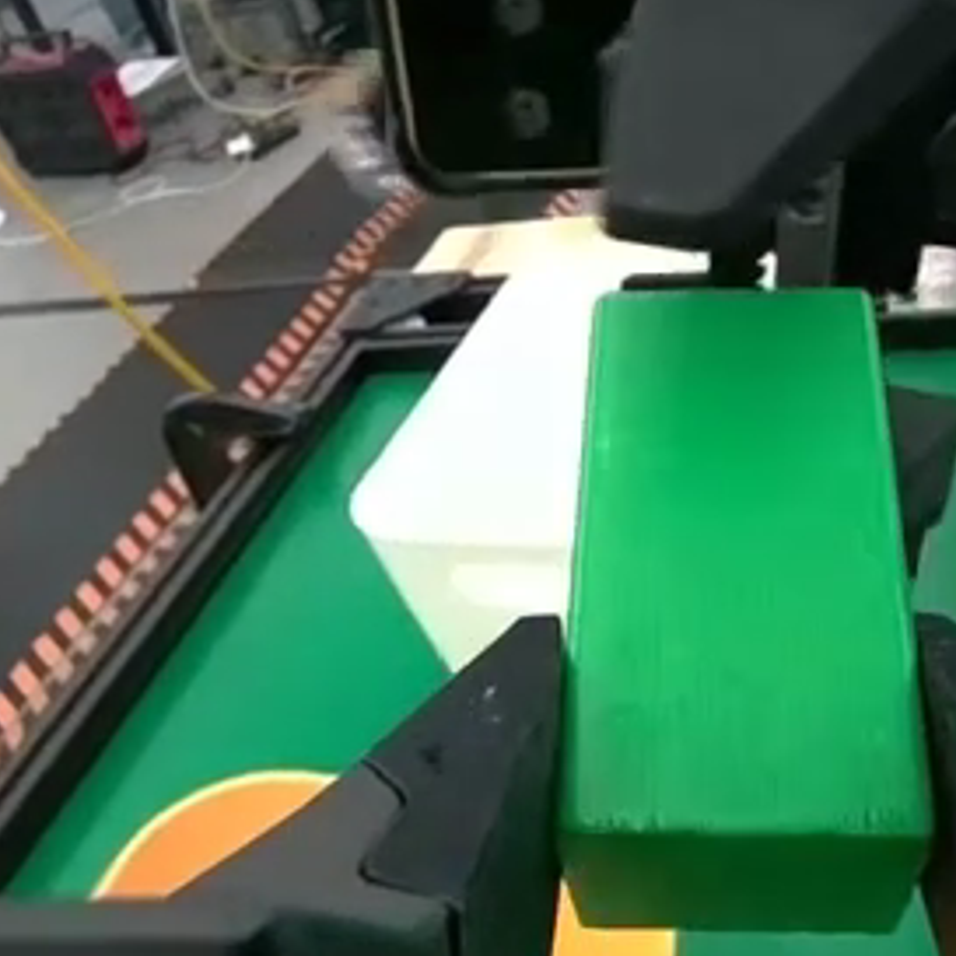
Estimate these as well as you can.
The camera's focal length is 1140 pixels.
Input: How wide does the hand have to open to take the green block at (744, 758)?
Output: The green block at (744, 758) measures 0.029 meters across.
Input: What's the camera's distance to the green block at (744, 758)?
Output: The green block at (744, 758) has a depth from the camera of 0.091 meters.
